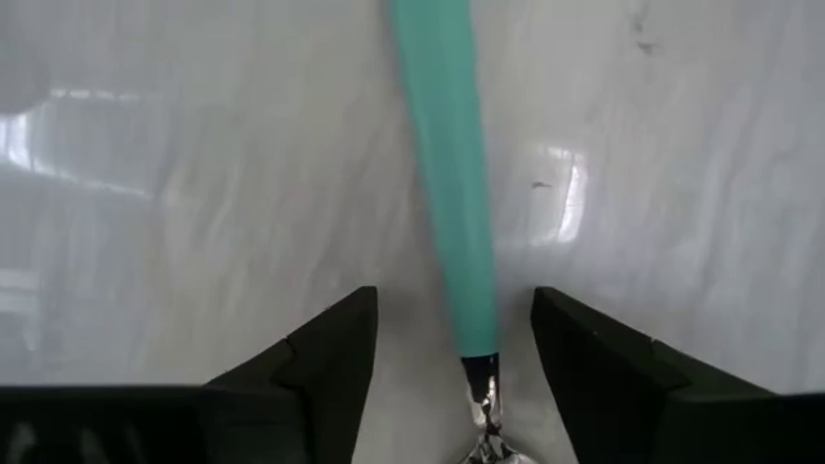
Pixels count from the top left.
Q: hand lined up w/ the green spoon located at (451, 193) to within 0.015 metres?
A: Nope.
